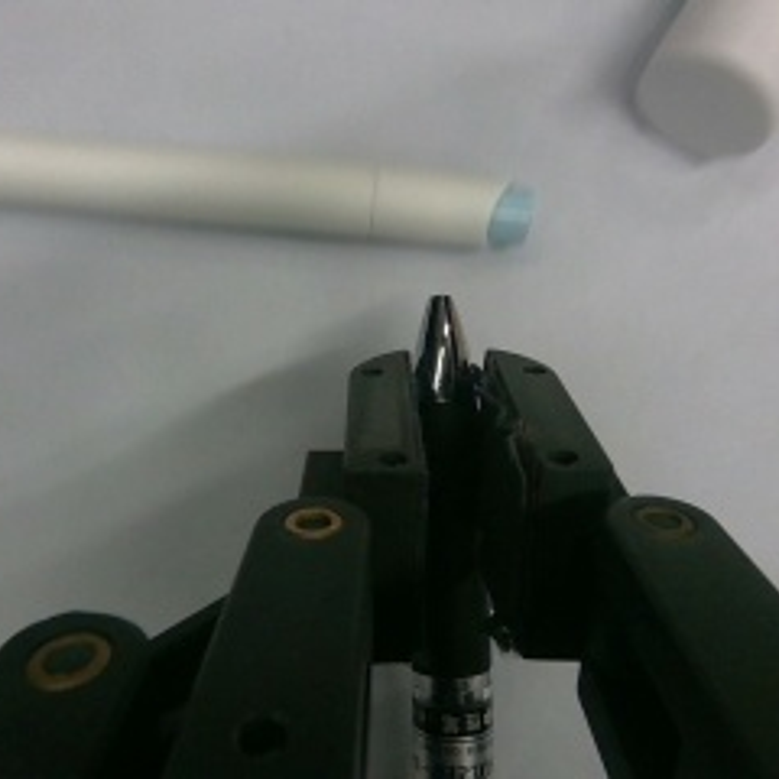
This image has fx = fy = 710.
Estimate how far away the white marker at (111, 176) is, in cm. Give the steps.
True span ≈ 1.2 cm
Opposite edges: (108, 214), (114, 143)
Span in pixels = √((114 − 108)² + (214 − 143)²) = 71 px
Depth = focal length × true span ÷ span in pixels = 710 × 1.2 ÷ 71 = 12.0 cm
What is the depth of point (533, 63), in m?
0.141
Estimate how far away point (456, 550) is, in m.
0.096
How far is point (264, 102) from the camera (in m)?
0.138
